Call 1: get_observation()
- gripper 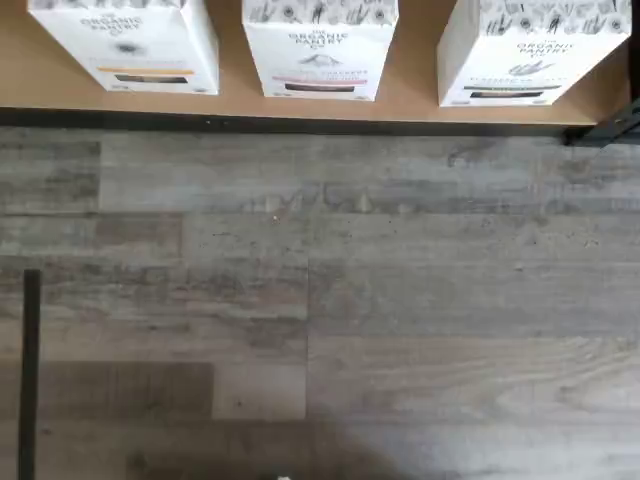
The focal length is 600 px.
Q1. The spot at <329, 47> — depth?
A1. The camera is separated from the spot at <329, 47> by 512 mm.

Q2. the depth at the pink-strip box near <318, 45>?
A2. Along the camera's viewing axis, the pink-strip box near <318, 45> is 509 mm out.

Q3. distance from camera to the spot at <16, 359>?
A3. Along the camera's viewing axis, the spot at <16, 359> is 693 mm out.

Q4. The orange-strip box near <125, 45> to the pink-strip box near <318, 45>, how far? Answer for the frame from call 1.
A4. A string stretched from the orange-strip box near <125, 45> to the pink-strip box near <318, 45> would measure 172 mm.

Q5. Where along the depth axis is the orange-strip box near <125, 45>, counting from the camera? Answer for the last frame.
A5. The estimated depth of the orange-strip box near <125, 45> from the camera is 535 mm.

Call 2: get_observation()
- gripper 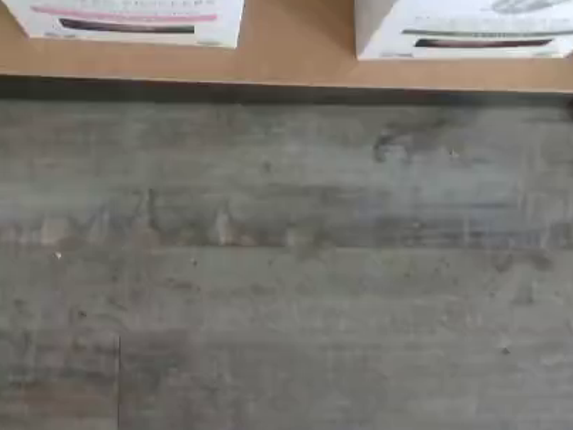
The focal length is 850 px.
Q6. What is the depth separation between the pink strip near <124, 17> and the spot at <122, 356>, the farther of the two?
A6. Seen from the camera, the spot at <122, 356> lies further off than the pink strip near <124, 17> by about 108 mm.

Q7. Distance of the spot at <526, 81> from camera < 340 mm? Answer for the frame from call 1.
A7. No.

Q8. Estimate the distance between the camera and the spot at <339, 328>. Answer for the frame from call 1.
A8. The spot at <339, 328> lies at roughly 697 mm from the camera.

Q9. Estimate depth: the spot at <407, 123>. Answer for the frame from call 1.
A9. The estimated depth of the spot at <407, 123> from the camera is 667 mm.

